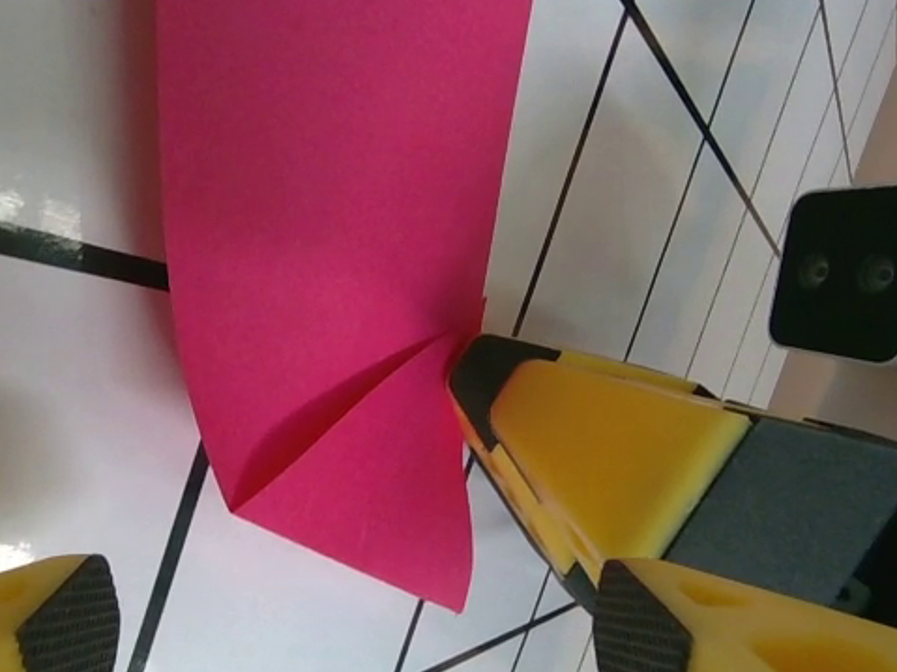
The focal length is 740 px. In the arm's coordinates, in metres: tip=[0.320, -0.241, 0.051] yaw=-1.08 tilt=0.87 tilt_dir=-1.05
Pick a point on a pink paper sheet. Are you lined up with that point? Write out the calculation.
Pink paper sheet: pixel (345, 6)
Spot straight below the gripper: (155, 465)
Error right in the image: about 0.041 m
Error up in the image: about 0.066 m
Image right, in the arm's axes = (cos(yaw), sin(yaw)) = (cos(-1.08), sin(-1.08)) = (0.471, -0.882)
Image up, in the arm's axes = (-sin(yaw), cos(yaw)) = (0.882, 0.471)
Move = error right * image right + error up * image up = 0.041 * (0.471, -0.882) + 0.066 * (0.882, 0.471) = (0.078, -0.005) m
Target = tip + move = (0.320, -0.241) + (0.078, -0.005) = (0.398, -0.246) m
Length of the move = sqrt(0.078^2 + (-0.005)^2) = 0.078 m
Lined up (within 0.02 m)? 0.078 >= 0.02, so no
